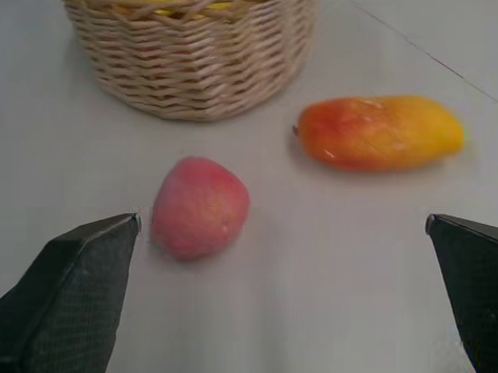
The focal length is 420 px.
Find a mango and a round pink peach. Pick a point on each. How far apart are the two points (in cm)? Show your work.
Mango: pixel (391, 132), depth ~ 27.5 cm
Round pink peach: pixel (202, 205), depth ~ 24.2 cm
Difference in the image plane ~ 13.0 cm
Depth difference = 27.5 - 24.2 = 3.3 cm
Distance = sqrt(difference in the image plane**2 + depth difference**2) = sqrt(13.0**2 + 3.3**2) = 13.4 cm
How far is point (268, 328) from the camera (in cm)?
24.6
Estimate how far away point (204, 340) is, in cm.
24.3
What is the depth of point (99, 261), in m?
0.078
